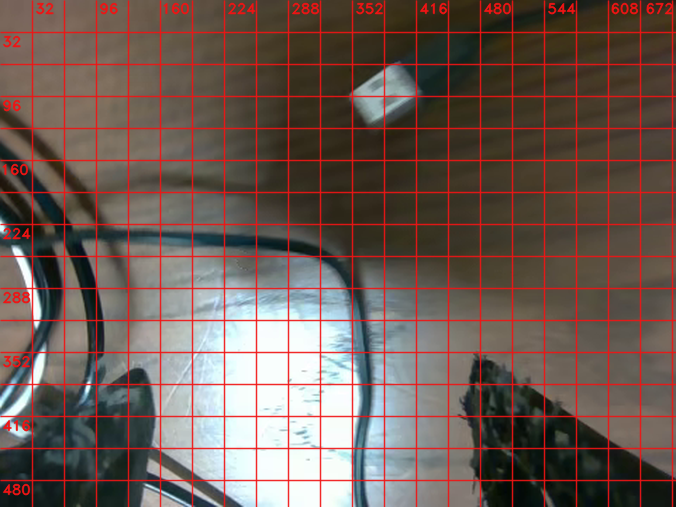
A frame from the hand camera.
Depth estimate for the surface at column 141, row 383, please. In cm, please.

Around 8.4cm.

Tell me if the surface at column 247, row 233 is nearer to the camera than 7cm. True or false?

False.

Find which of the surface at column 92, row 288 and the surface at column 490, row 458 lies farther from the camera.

The surface at column 92, row 288.

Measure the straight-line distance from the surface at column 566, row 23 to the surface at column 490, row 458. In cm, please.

Around 10.4cm.

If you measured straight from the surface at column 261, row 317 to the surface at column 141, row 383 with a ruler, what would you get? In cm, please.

Around 5.6cm.

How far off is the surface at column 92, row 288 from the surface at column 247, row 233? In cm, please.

Around 5.3cm.

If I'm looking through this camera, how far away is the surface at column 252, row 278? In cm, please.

Around 13.5cm.

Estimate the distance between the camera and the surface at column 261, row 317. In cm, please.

Around 13.8cm.

